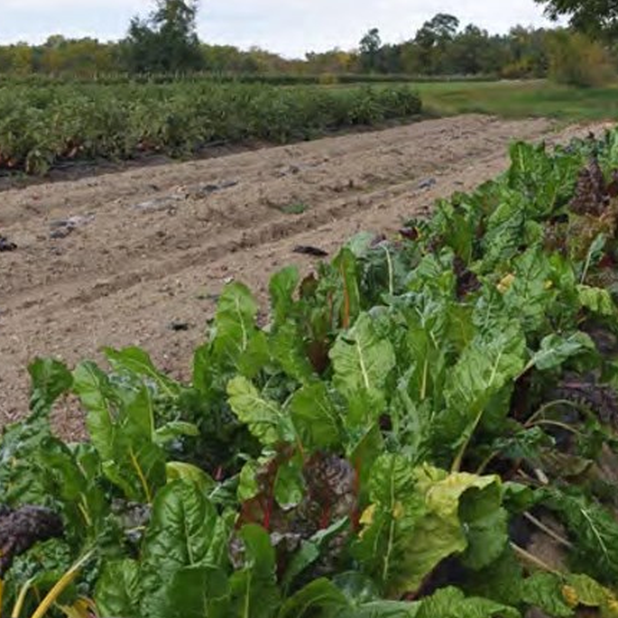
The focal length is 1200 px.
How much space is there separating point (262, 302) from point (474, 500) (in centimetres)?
433

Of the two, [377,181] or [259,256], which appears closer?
[259,256]

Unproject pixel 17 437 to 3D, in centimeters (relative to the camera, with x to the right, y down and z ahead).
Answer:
(-67, 30, 274)

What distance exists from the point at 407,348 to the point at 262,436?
755 millimetres

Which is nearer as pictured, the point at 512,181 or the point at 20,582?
the point at 20,582

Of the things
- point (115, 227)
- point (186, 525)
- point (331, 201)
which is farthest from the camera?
point (331, 201)

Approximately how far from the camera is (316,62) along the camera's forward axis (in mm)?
56492

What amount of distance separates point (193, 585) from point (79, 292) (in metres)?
5.95

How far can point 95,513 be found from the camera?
2575 millimetres

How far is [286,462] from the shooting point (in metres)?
2.66

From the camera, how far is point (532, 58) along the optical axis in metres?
55.2

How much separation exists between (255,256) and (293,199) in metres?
3.62

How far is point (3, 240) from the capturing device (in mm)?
9184

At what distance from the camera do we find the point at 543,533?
12.1 ft

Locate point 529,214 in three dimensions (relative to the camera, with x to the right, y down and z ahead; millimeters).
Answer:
(1336, -569, 7369)

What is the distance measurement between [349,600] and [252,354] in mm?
1242

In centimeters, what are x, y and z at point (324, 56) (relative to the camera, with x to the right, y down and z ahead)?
(72, -1211, 5857)

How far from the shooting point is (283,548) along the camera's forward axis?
93.0 inches

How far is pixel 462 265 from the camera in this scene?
5526 millimetres

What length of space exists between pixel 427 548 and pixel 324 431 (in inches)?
21.1

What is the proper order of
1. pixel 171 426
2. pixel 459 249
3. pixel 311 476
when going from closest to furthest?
pixel 311 476 < pixel 171 426 < pixel 459 249

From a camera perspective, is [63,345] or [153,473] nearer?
[153,473]

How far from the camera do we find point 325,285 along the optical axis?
177 inches
